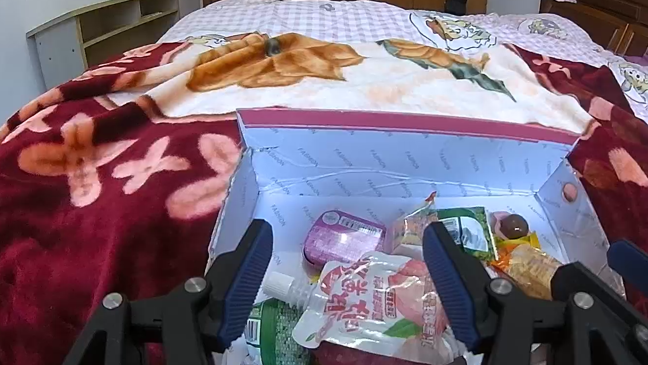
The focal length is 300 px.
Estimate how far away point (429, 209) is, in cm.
19.6
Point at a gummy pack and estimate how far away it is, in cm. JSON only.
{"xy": [410, 230], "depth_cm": 18.6}
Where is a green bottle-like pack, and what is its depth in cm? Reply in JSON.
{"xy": [280, 343], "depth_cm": 13.6}
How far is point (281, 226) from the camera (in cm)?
23.1
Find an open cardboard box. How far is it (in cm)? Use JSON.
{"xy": [407, 176], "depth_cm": 24.4}
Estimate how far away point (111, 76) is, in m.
0.350
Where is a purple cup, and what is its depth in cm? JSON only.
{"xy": [344, 242], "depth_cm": 20.0}
